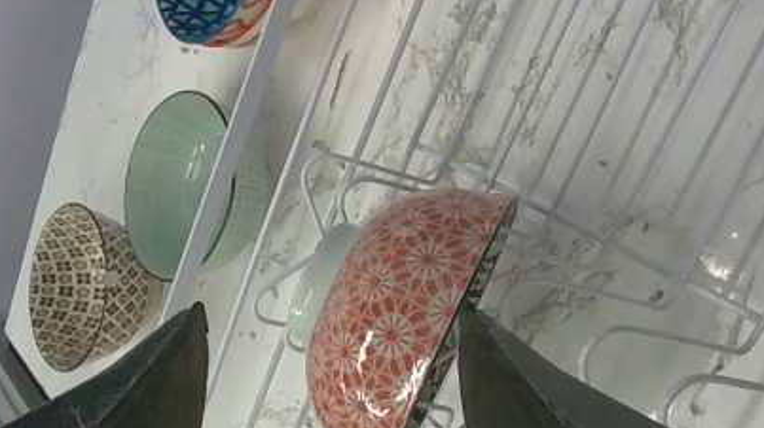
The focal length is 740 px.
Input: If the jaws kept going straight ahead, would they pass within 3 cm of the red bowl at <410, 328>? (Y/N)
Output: N
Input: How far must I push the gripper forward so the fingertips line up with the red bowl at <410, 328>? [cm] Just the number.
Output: 3.9
